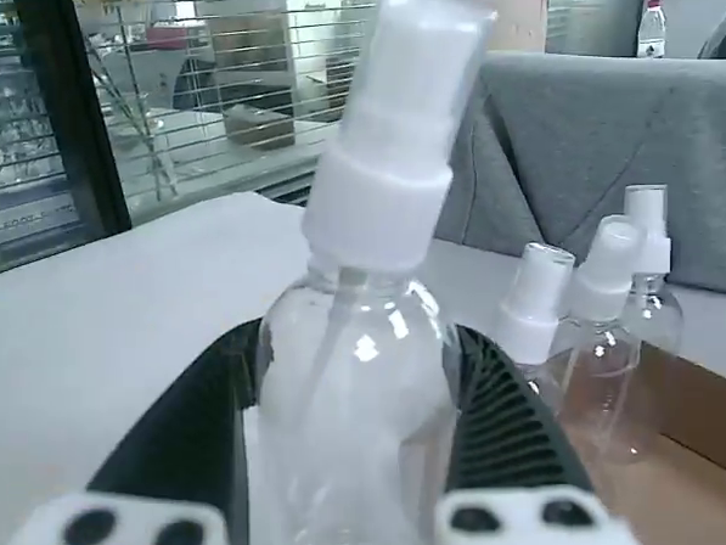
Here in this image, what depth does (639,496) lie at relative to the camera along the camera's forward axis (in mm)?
295

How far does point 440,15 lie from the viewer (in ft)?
0.28

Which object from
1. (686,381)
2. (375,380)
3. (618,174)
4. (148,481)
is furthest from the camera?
(618,174)

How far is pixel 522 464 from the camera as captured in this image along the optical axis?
89mm

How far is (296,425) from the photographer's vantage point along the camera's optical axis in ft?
0.40

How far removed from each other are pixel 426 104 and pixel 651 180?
1.369 feet

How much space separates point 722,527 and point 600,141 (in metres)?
0.30

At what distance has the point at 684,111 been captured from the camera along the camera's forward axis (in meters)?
0.41

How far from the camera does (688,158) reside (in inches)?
16.33

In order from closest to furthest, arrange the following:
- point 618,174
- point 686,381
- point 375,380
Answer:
point 375,380
point 686,381
point 618,174

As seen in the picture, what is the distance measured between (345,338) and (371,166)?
3.6 centimetres

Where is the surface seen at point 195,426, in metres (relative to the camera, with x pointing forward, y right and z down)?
(0.099, -0.030, 0.028)

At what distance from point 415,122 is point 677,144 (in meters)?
0.40

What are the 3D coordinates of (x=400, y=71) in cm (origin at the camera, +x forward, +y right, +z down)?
(9.1, 0.6, -3.3)

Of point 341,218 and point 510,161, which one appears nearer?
point 341,218

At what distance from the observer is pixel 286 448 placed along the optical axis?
4.89 inches

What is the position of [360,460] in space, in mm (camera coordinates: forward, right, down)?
(123, -1, 42)

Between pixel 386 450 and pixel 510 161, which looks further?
pixel 510 161

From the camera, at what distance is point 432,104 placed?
0.305ft

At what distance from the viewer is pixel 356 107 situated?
9.6cm

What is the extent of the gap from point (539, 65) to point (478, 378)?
17.08 inches

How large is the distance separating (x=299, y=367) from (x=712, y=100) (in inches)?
16.01

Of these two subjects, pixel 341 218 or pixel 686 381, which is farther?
pixel 686 381
